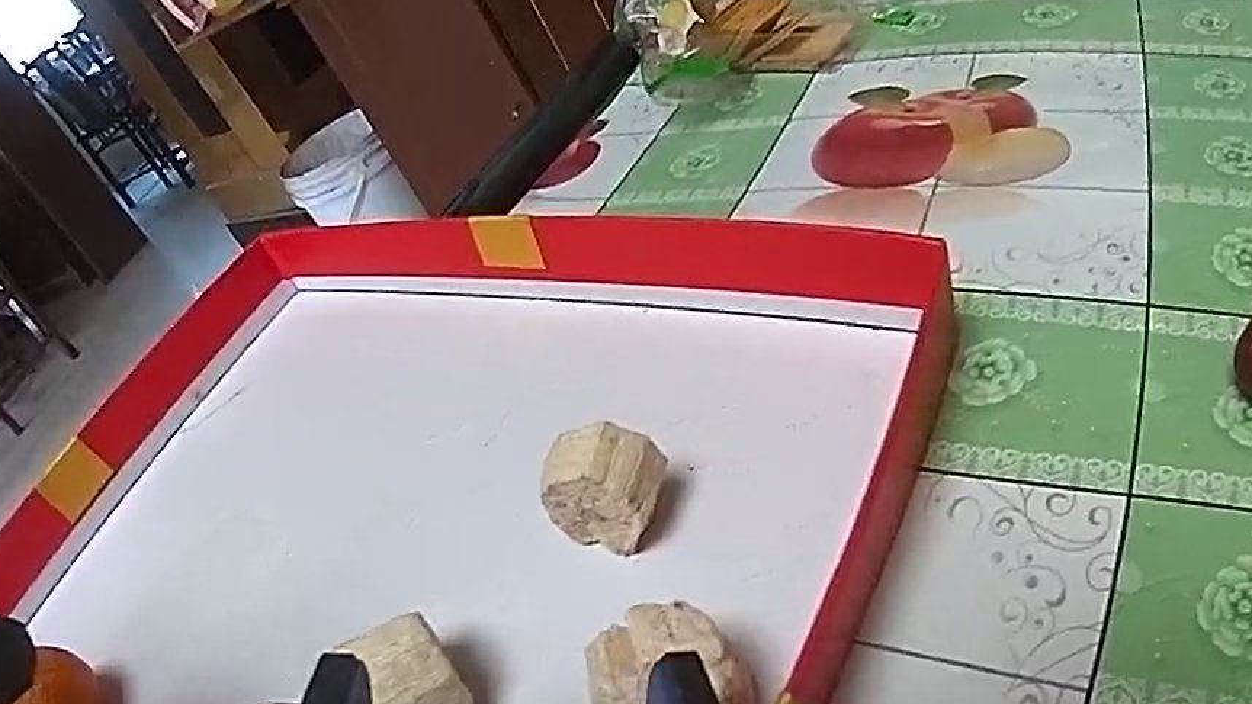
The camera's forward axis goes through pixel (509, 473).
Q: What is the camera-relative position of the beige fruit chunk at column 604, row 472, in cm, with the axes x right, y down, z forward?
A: [2.1, 0.3, 18.3]
